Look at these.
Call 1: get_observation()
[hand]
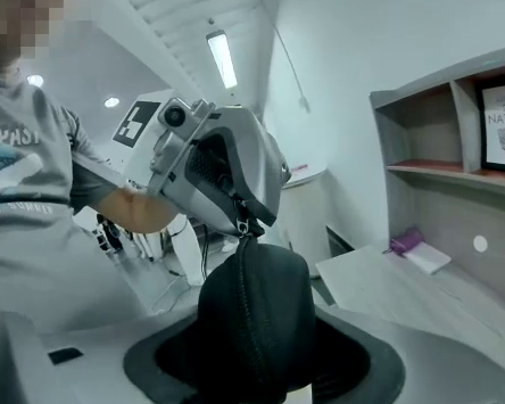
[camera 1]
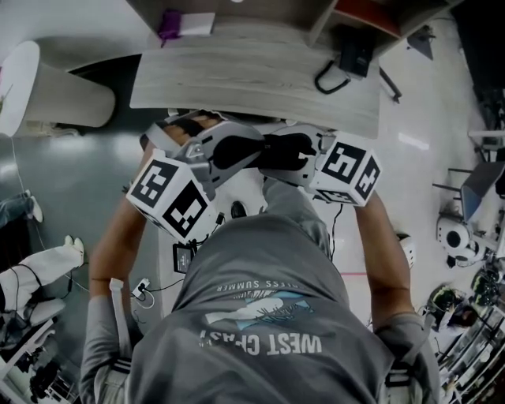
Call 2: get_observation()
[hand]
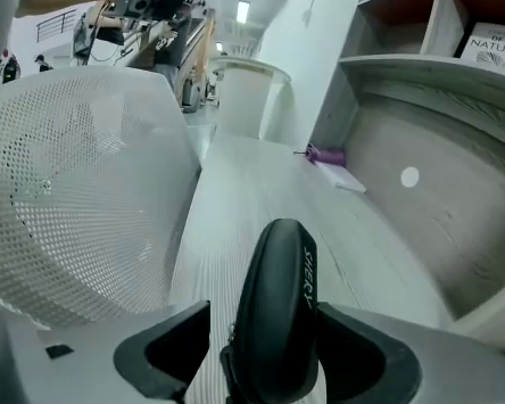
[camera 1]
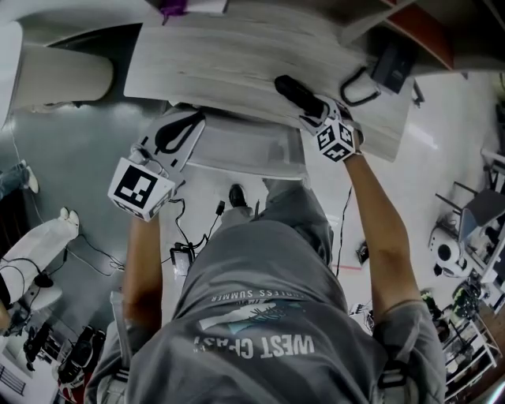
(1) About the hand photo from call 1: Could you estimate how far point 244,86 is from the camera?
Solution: I'd say 3.19 meters.
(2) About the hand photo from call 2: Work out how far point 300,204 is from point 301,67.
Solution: Around 1.21 meters, point to point.
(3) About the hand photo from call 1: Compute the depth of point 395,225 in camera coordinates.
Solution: The depth is 0.56 meters.
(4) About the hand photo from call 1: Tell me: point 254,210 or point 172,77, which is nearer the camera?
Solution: Point 254,210 is nearer the lens.
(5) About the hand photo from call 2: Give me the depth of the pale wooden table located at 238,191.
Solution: Close to 0.31 meters.
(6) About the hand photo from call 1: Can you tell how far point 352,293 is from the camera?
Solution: The depth is 0.46 meters.
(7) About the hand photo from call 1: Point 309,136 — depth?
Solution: I'd say 1.59 meters.
